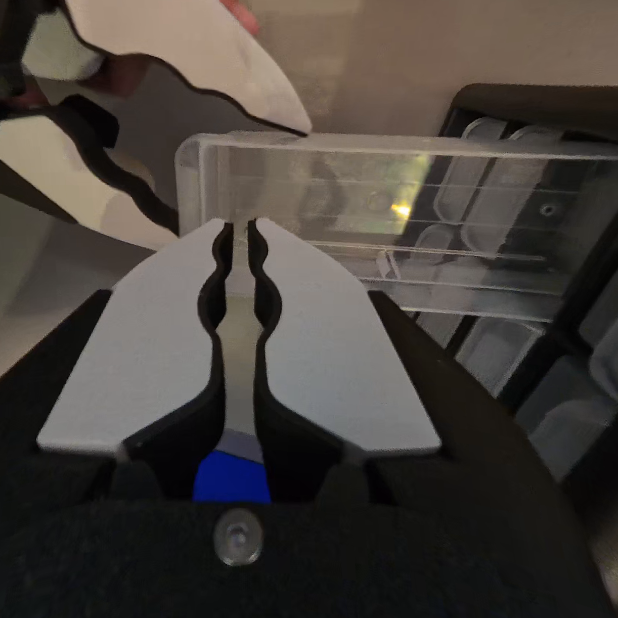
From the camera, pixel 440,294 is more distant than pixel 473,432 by 0.09 m.
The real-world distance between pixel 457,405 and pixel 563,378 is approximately 0.09 m.
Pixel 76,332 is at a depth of 0.08 m.
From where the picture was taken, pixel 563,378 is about 0.15 m away.
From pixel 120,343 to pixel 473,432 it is 0.06 m.
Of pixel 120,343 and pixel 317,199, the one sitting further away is pixel 317,199.
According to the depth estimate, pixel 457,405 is 0.08 m from the camera.
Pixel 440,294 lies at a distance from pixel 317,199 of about 0.06 m.
